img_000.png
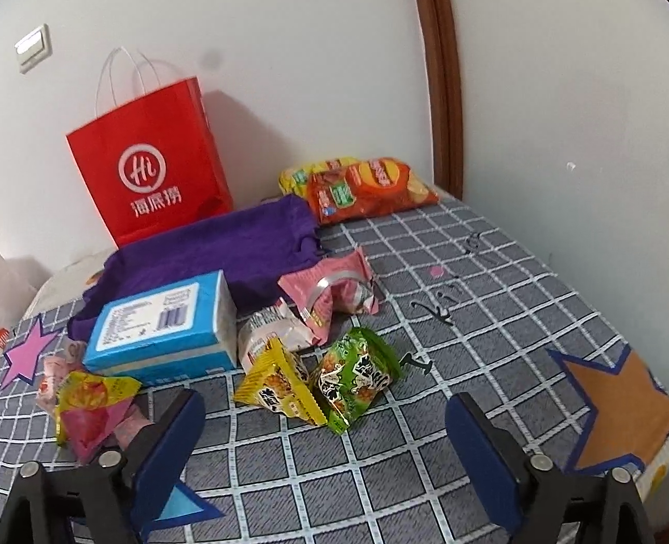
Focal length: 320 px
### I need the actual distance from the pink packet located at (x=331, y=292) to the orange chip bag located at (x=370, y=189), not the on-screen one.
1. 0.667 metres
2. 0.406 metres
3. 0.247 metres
3

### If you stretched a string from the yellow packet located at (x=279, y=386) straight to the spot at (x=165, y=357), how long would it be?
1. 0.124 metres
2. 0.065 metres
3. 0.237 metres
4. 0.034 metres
1

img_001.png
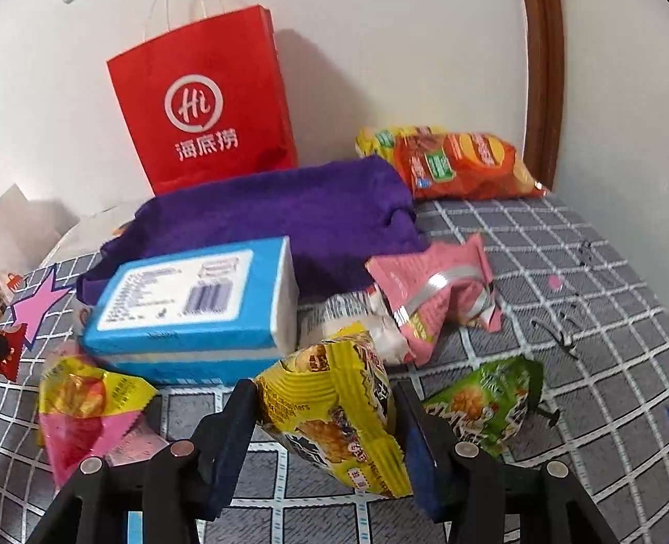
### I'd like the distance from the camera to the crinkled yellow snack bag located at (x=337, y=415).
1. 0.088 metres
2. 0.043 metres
1

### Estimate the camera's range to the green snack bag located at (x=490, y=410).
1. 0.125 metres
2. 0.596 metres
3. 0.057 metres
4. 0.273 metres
1

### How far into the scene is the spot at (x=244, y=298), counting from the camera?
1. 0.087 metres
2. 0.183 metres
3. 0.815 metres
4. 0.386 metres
2

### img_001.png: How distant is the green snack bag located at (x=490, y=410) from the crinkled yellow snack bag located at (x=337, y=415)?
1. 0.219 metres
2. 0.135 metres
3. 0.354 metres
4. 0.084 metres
4

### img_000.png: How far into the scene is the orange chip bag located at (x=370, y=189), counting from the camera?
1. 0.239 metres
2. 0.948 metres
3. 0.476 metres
3

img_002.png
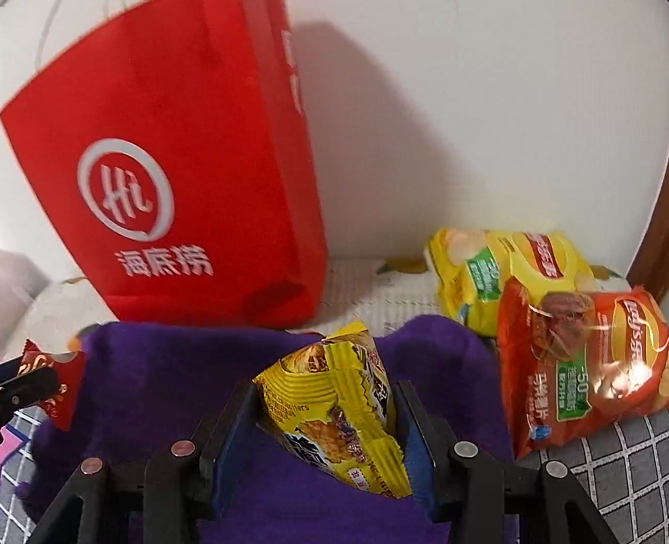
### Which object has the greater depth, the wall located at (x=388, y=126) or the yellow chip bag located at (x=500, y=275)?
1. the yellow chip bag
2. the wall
2

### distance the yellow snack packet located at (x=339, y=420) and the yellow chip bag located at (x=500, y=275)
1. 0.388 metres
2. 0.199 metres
2

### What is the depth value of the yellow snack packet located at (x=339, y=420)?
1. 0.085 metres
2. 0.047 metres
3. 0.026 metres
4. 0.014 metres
1

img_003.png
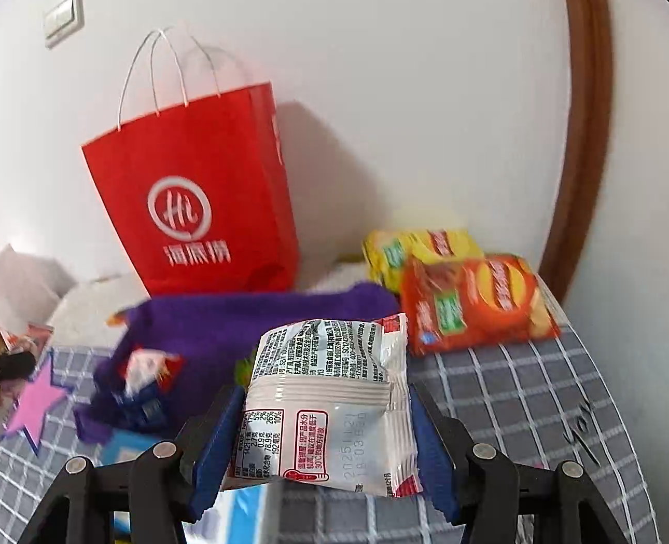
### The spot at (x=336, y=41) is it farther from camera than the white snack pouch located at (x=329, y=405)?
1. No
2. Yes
2

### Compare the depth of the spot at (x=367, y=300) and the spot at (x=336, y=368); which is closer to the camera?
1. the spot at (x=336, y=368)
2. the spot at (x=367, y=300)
1

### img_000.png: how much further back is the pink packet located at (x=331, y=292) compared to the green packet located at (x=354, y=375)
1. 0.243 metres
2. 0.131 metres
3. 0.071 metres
3

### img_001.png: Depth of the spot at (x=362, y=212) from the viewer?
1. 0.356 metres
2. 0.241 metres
1

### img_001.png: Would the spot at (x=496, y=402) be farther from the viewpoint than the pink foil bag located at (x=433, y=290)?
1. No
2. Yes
1

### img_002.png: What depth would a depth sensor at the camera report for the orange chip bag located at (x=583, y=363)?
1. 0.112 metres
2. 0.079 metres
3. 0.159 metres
3

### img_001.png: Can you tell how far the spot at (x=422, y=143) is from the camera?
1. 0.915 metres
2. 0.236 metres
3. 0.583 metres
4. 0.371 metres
4

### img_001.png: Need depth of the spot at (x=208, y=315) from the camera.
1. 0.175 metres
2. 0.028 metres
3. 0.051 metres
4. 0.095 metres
1

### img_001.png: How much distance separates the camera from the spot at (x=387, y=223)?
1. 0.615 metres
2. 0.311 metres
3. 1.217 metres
2

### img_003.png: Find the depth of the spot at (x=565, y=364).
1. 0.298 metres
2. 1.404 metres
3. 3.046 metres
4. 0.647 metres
1

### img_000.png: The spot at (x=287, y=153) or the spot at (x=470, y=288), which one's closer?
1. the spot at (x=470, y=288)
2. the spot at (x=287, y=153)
1

